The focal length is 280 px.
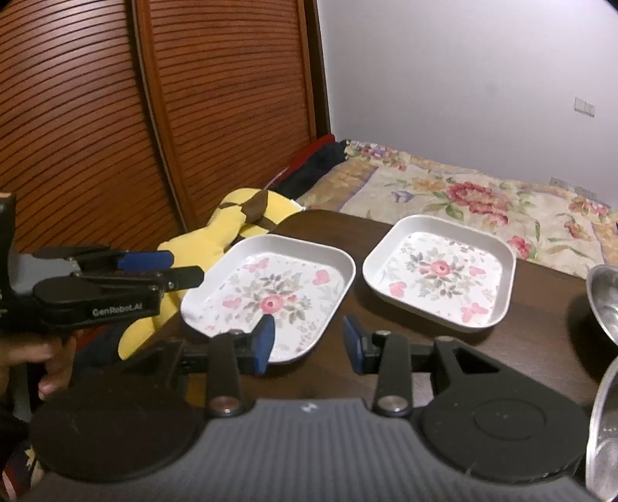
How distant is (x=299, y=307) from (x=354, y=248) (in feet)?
0.351

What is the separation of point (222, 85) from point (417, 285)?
31.27 inches

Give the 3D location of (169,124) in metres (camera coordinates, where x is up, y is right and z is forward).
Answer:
(0.341, -0.369, 0.620)

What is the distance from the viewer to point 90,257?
182 mm

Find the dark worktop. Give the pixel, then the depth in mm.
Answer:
[541,340], 189 mm

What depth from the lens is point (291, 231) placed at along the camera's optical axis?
37.1 cm

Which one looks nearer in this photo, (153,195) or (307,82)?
(153,195)

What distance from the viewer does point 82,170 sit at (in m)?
0.480

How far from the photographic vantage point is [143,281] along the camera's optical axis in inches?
6.43

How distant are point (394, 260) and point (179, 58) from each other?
734 mm

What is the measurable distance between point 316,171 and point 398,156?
447 millimetres

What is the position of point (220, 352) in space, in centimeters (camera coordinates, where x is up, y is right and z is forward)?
(-2.9, -2.8, 8.0)

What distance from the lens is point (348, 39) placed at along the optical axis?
1605 mm

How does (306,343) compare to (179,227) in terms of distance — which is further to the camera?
(179,227)

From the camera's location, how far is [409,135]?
72.29 inches

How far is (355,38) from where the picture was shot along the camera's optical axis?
1580 millimetres

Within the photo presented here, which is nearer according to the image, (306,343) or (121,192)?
(306,343)

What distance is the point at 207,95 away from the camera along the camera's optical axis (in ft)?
2.253
